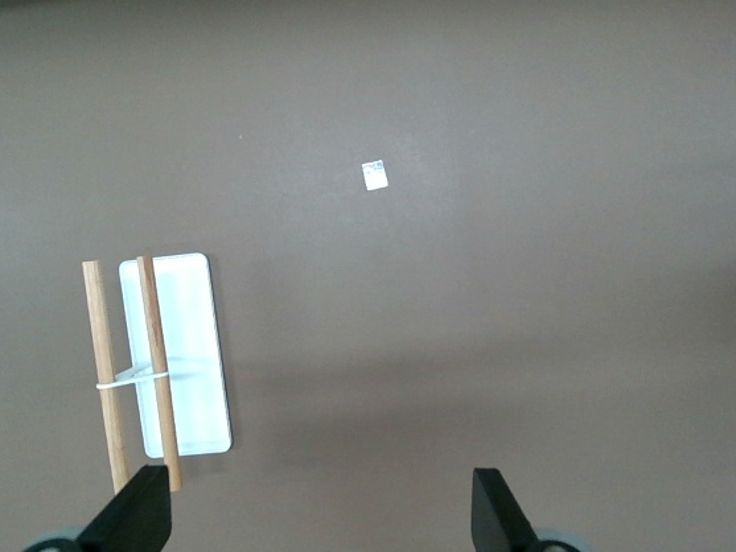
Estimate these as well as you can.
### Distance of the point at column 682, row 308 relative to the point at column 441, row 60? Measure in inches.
approx. 15.5 in

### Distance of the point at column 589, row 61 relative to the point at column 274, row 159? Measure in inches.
approx. 14.6 in

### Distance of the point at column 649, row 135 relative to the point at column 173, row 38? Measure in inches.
approx. 21.7 in

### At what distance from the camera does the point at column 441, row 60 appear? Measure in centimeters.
approx. 57.9 cm

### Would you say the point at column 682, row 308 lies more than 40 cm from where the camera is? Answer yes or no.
yes

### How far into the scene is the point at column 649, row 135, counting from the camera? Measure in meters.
approx. 0.578 m

